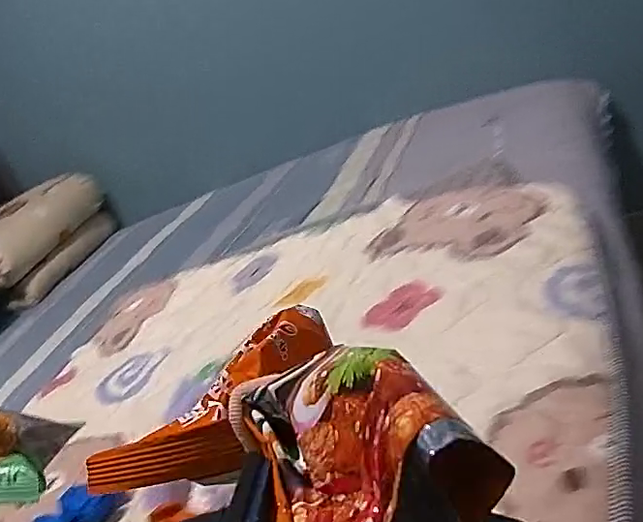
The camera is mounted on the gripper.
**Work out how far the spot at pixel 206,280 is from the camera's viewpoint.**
956 millimeters

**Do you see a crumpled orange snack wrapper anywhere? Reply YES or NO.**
YES

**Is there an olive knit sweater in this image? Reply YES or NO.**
NO

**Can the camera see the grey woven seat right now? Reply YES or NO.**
NO

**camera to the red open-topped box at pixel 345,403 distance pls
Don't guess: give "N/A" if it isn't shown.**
N/A

